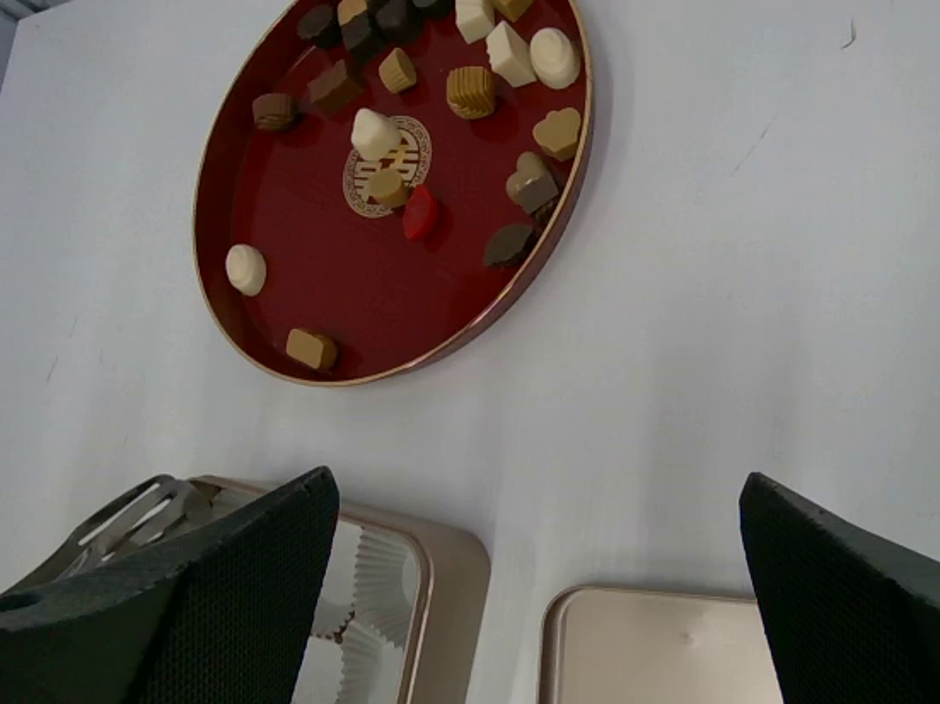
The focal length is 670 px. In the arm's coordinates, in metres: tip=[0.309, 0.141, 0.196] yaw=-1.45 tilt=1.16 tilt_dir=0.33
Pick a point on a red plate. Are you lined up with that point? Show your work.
Red plate: at (400, 302)
Where the gripper would land if it went straight down: (712, 532)
Offset right in the picture ≈ -0.178 m
Offset up in the picture ≈ 0.141 m
Picture right, in the arm's axes = (cos(yaw), sin(yaw)) = (cos(-1.45), sin(-1.45)) = (0.121, -0.993)
Picture up, in the arm's axes = (-sin(yaw), cos(yaw)) = (0.993, 0.121)
Move = offset right * picture right + offset up * picture up = -0.178 * (0.121, -0.993) + 0.141 * (0.993, 0.121) = (0.118, 0.194) m
Goal = tip + move = (0.309, 0.141) + (0.118, 0.194) = (0.427, 0.335) m
Length of the move = sqrt(0.118^2 + 0.194^2) = 0.227 m
Lined up (within 0.02 m)? 0.227 >= 0.02, so no
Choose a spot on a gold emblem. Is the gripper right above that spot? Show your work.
Gold emblem: at (411, 157)
Where the gripper would land if it went straight down: (712, 532)
Offset right in the picture ≈ -0.175 m
Offset up in the picture ≈ 0.237 m
Picture right, in the arm's axes = (cos(yaw), sin(yaw)) = (cos(-1.45), sin(-1.45)) = (0.121, -0.993)
Picture up, in the arm's axes = (-sin(yaw), cos(yaw)) = (0.993, 0.121)
Move = offset right * picture right + offset up * picture up = -0.175 * (0.121, -0.993) + 0.237 * (0.993, 0.121) = (0.214, 0.202) m
Goal = tip + move = (0.309, 0.141) + (0.214, 0.202) = (0.523, 0.343) m
Length of the move = sqrt(0.214^2 + 0.202^2) = 0.294 m
Lined up (within 0.02 m)? 0.294 >= 0.02, so no
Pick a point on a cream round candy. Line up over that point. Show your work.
Cream round candy: at (244, 259)
Where the gripper would land if it went straight down: (712, 532)
Offset right in the picture ≈ -0.302 m
Offset up in the picture ≈ 0.187 m
Picture right, in the arm's axes = (cos(yaw), sin(yaw)) = (cos(-1.45), sin(-1.45)) = (0.121, -0.993)
Picture up, in the arm's axes = (-sin(yaw), cos(yaw)) = (0.993, 0.121)
Move = offset right * picture right + offset up * picture up = -0.302 * (0.121, -0.993) + 0.187 * (0.993, 0.121) = (0.149, 0.323) m
Goal = tip + move = (0.309, 0.141) + (0.149, 0.323) = (0.458, 0.464) m
Length of the move = sqrt(0.149^2 + 0.323^2) = 0.356 m
Already lined up (within 0.02 m)? 0.356 >= 0.02, so no
